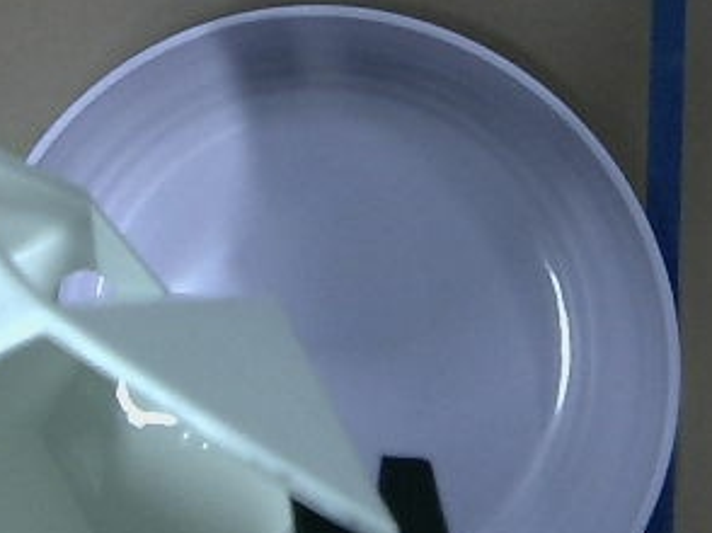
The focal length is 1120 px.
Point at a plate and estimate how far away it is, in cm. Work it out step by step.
Location: (354, 165)
Endpoints: (189, 30), (663, 477)
Apparent size = sqrt((663 - 189)^2 + (477 - 30)^2) = 652 px
Actual size ≈ 17.9 cm
Distance from the camera = focal length * actual size / apparent size = 1120 * 17.9 / 652 = 30.7 cm
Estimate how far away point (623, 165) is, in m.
0.333
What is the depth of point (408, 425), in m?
0.330
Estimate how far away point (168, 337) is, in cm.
15.7
